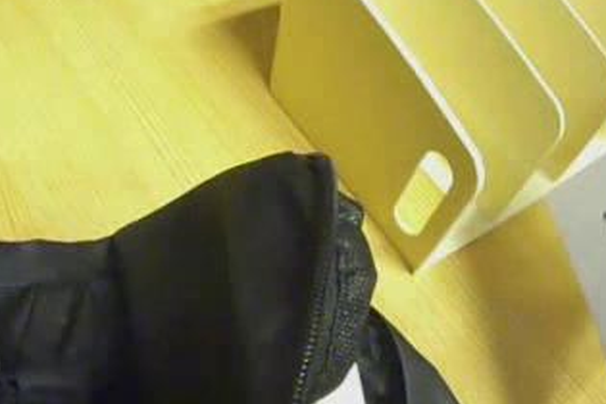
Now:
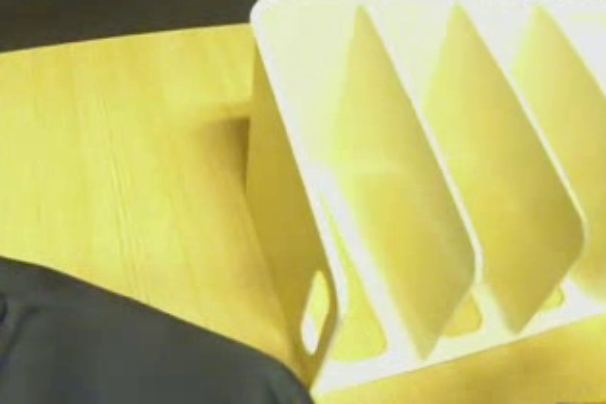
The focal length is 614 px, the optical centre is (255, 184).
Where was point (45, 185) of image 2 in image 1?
[61, 129]
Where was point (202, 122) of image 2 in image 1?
[193, 28]
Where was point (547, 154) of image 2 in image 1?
[579, 27]
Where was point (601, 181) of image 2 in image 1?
[604, 46]
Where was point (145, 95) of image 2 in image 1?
[123, 14]
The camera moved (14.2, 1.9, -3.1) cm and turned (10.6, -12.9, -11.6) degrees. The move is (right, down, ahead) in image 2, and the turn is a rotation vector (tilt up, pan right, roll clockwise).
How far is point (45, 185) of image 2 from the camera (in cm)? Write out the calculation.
In image 1: (61, 129)
Lens distortion: too large to triangulate
Depth ≈ 51.0 cm
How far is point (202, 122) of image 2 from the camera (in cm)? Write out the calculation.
In image 1: (193, 28)
Lens distortion: too large to triangulate
Depth ≈ 58.1 cm
